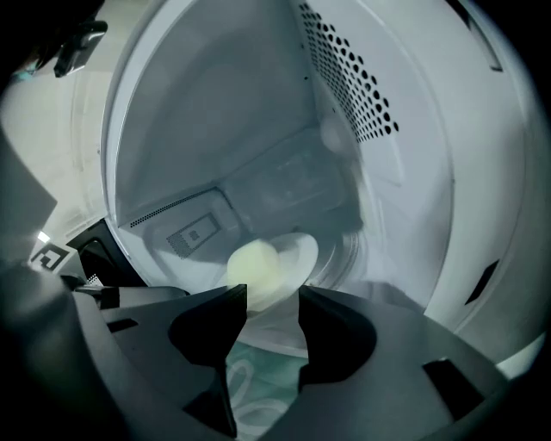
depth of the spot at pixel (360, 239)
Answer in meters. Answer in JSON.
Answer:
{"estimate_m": 0.142}
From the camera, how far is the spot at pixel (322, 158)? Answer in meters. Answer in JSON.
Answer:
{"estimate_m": 0.224}
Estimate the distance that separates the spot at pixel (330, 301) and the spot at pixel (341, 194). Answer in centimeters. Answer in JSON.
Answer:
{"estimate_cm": 23.7}
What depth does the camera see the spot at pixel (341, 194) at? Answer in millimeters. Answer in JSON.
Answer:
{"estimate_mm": 247}
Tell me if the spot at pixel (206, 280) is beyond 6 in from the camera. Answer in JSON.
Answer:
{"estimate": true}
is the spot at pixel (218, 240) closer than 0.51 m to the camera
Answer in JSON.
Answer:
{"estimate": true}
